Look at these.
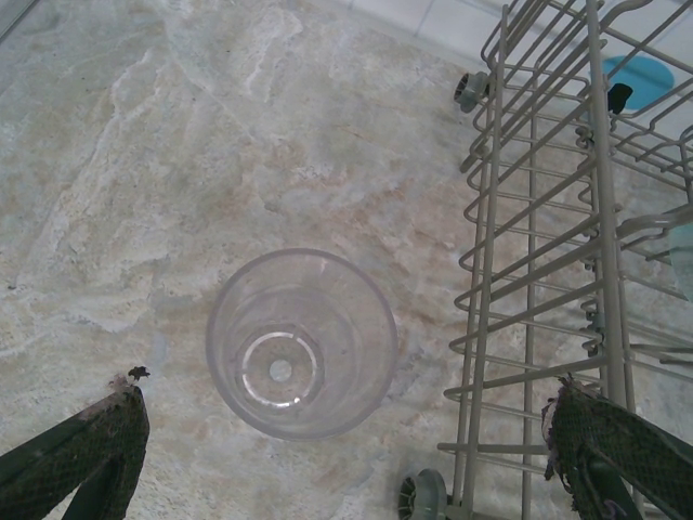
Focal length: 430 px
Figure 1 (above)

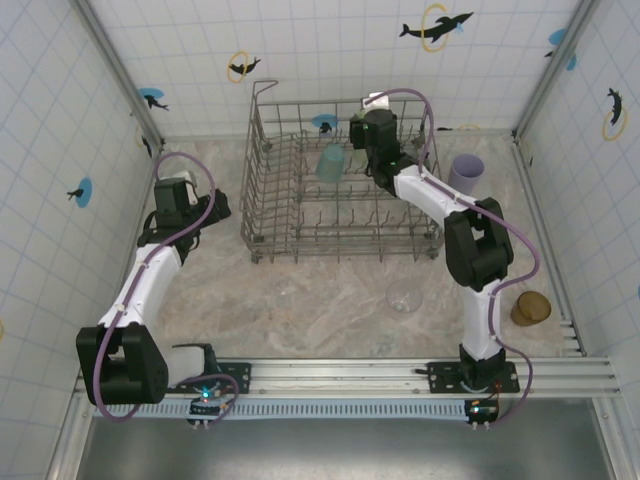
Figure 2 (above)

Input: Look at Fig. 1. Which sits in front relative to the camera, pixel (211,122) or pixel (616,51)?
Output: In the comparison between pixel (211,122) and pixel (616,51), the closer to the camera is pixel (211,122).
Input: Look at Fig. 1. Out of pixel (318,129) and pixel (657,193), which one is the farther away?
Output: Of pixel (318,129) and pixel (657,193), the camera is farther from pixel (657,193).
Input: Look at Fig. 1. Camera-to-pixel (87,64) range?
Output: The distance from the camera to pixel (87,64) is 12.2 in.
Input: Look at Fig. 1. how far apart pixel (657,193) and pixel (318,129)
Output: Pixel (318,129) lies at a distance from pixel (657,193) of about 14.2 in.
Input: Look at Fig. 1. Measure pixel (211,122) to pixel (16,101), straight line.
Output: From pixel (211,122) to pixel (16,101) it is 4.9 in.
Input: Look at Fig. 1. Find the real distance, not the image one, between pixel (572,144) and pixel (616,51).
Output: From pixel (572,144) to pixel (616,51) it is 4.2 in.
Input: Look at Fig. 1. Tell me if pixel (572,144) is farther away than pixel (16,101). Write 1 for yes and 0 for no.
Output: 1
